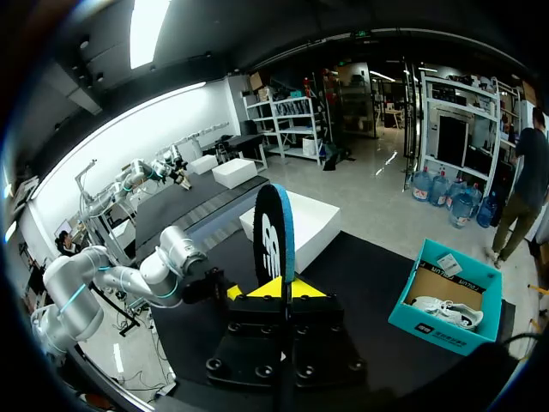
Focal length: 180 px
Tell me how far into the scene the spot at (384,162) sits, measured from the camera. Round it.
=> About 320 centimeters.
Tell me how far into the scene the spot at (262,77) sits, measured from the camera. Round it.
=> About 362 centimeters.
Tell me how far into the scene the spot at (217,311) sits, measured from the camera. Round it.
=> About 60 centimeters.
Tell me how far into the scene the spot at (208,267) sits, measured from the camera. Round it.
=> About 40 centimeters.
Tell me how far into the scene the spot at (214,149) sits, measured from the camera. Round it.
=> About 362 centimeters.
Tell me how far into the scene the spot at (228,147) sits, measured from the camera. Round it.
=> About 341 centimeters.
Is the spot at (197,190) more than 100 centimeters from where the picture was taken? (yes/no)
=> Yes.
